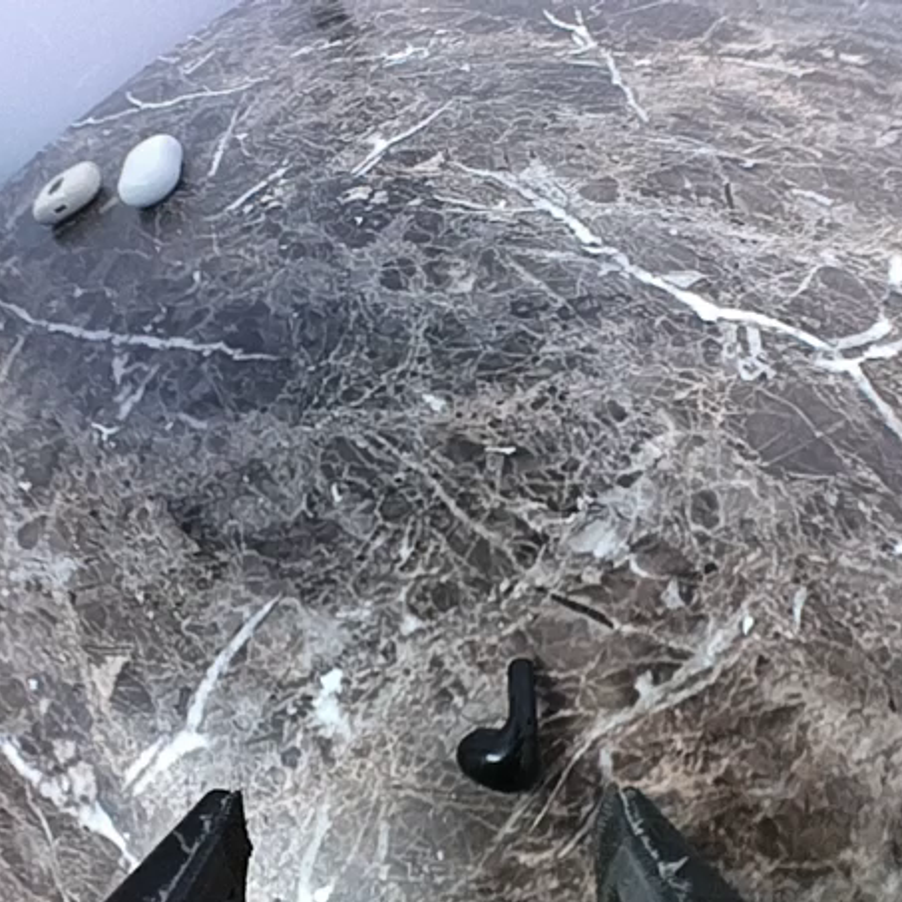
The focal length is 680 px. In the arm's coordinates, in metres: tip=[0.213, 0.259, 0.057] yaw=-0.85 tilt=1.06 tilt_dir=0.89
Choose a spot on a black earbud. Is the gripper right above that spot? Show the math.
Black earbud: pixel (498, 757)
Where the gripper would land: (491, 843)
Error right in the image: about 0.005 m
Error up in the image: about 0.017 m
Image right, in the arm's axes = (cos(yaw), sin(yaw)) = (cos(-0.85), sin(-0.85)) = (0.660, -0.751)
Image up, in the arm's axes = (-sin(yaw), cos(yaw)) = (0.751, 0.660)
Move = error right * image right + error up * image up = 0.005 * (0.660, -0.751) + 0.017 * (0.751, 0.660) = (0.016, 0.007) m
Goal = tip + move = (0.213, 0.259) + (0.016, 0.007) = (0.229, 0.266) m
Length of the move = sqrt(0.016^2 + 0.007^2) = 0.017 m
Lined up (within 0.02 m)? 0.017 < 0.02, so yes
